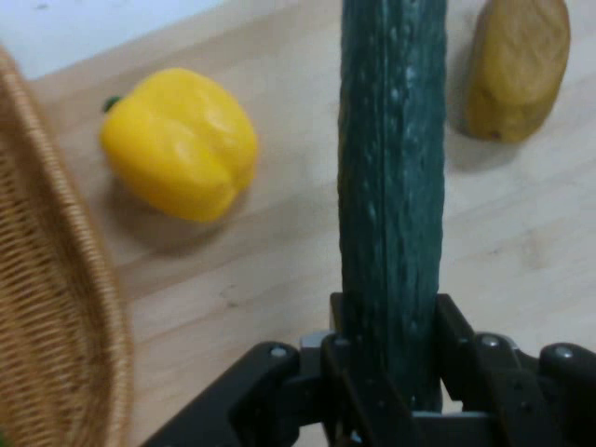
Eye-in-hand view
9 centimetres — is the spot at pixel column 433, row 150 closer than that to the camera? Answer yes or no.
No
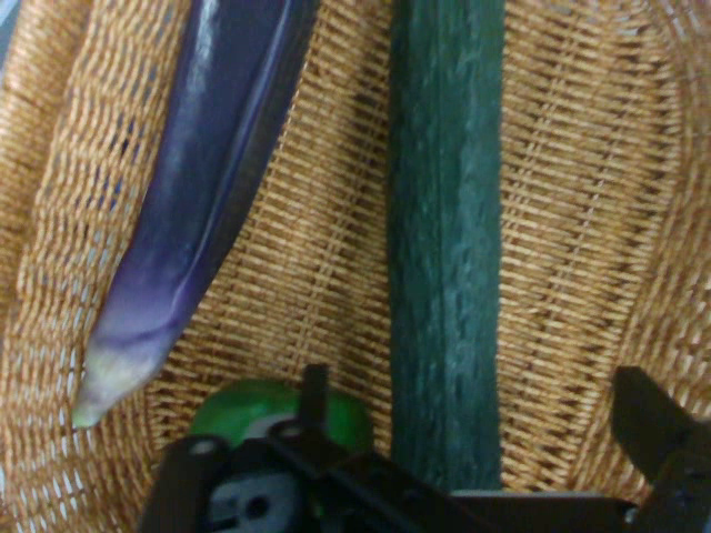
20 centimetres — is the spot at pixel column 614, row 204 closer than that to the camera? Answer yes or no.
No
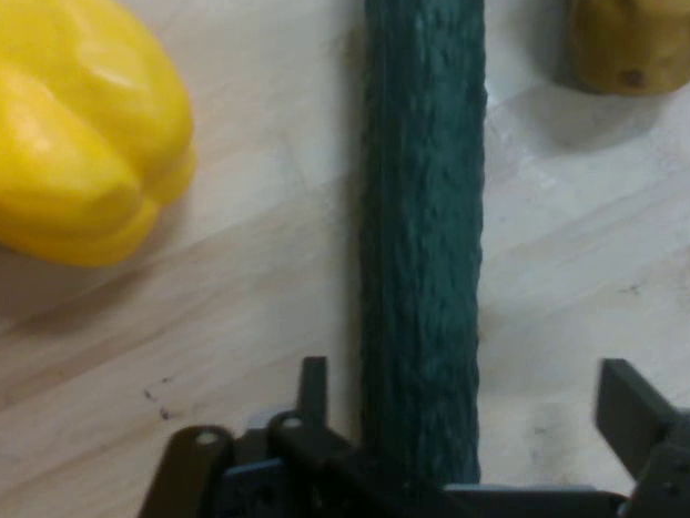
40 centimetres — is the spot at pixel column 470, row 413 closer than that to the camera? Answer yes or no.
Yes
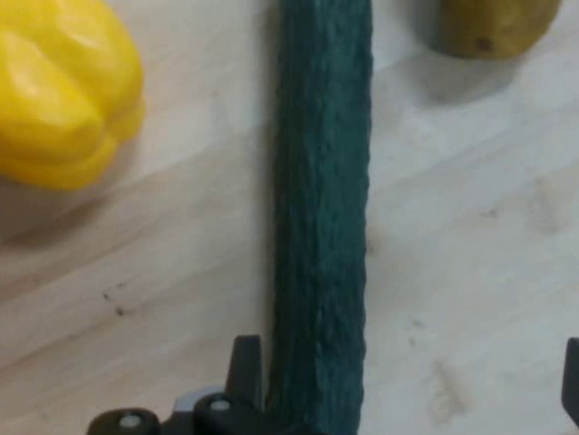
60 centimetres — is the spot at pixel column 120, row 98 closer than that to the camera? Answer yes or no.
Yes
